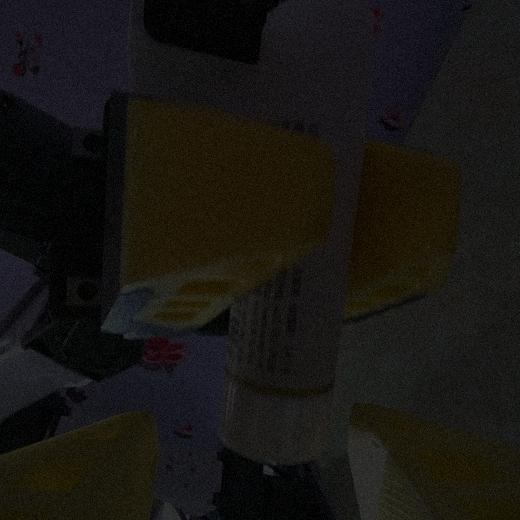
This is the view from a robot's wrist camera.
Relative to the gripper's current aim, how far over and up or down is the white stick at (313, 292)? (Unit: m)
In the wrist camera view, aligning the jaws with the white stick at (313, 292) takes a move of 0.012 m to the right and 0.032 m up.
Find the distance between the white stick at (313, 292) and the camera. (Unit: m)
The distance between the lens and the white stick at (313, 292) is 0.081 m.
